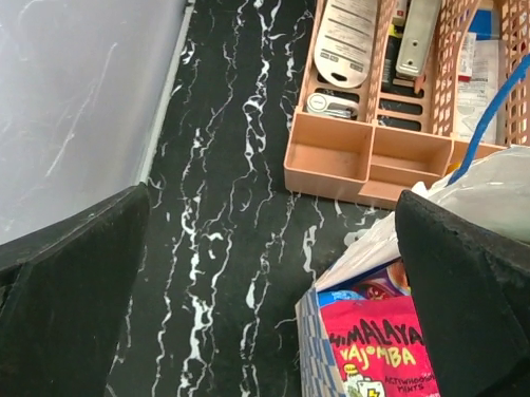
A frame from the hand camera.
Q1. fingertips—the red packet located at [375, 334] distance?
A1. About 20.0 centimetres.

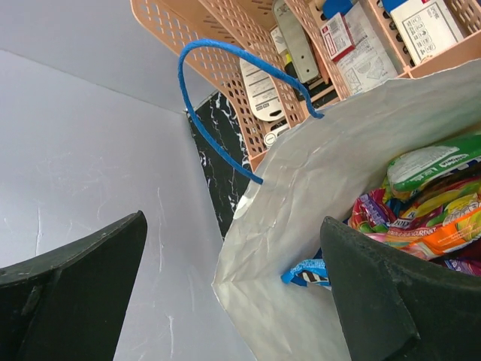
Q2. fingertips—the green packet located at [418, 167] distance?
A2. About 20.4 centimetres.

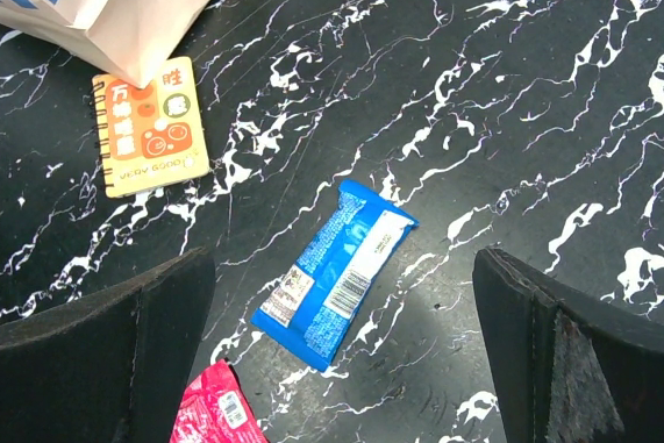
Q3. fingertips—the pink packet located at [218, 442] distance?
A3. About 23.3 centimetres.

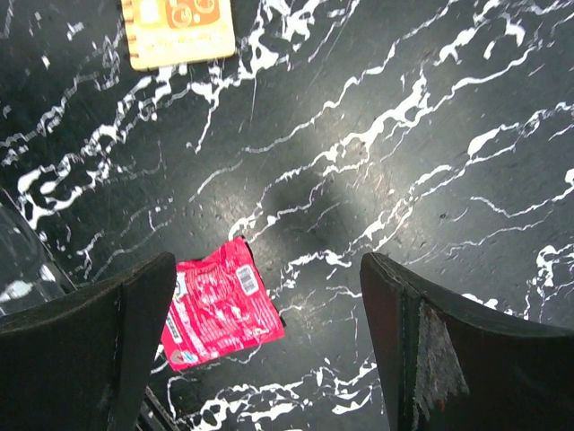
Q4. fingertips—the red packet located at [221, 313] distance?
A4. About 15.3 centimetres.

